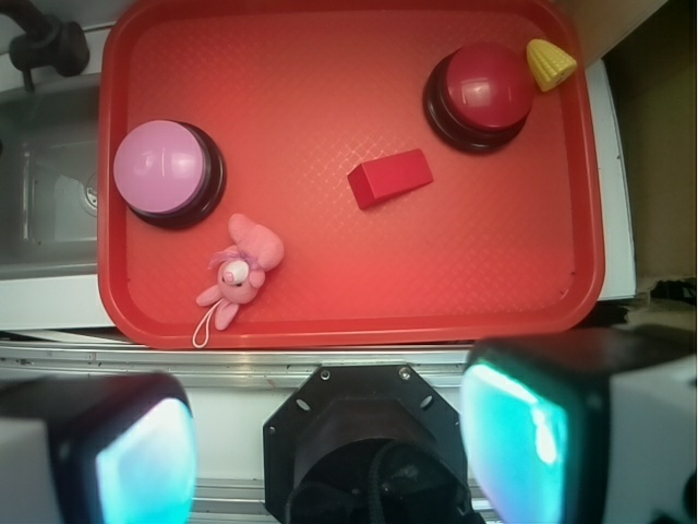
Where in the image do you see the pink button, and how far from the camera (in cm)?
[165, 168], 26.1 cm

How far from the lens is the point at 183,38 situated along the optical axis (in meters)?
0.300

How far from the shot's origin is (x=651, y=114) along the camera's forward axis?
0.912ft

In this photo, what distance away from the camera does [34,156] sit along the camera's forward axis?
0.292m

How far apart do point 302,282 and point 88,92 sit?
0.251 metres

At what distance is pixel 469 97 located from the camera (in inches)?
10.68

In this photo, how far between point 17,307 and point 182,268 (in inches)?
5.88

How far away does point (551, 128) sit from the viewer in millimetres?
305

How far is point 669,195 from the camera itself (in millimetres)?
271

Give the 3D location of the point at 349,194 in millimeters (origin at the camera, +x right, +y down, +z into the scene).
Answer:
(15, -60, 296)

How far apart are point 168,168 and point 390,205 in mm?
175

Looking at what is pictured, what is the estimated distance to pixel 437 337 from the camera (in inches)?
11.06

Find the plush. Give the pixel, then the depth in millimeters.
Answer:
[238, 274], 257 millimeters

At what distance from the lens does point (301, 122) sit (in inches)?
11.75

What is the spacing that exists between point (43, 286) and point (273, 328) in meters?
0.199

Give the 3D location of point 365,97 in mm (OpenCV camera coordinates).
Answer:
(29, -143, 301)
